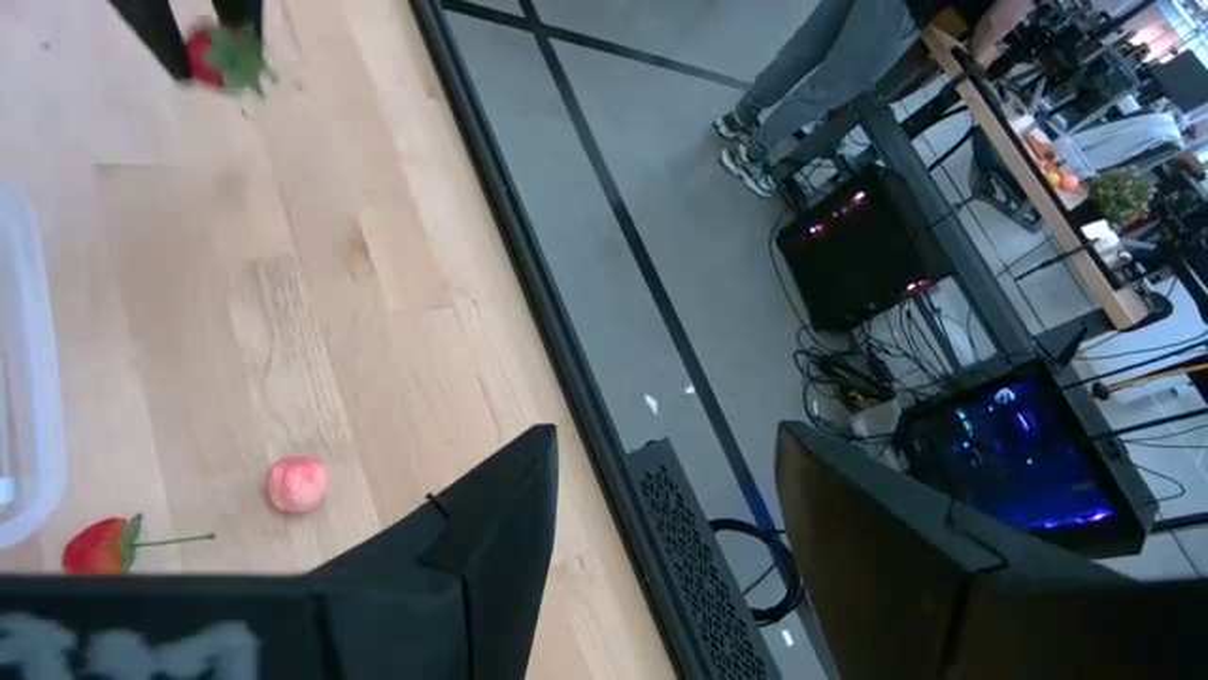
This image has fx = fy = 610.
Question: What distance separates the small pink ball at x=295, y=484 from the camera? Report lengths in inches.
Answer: Approximately 12.4 inches.

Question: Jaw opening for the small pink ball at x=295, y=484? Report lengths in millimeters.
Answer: Approximately 30 millimeters.

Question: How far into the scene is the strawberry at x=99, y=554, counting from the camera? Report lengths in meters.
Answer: Approximately 0.264 meters.

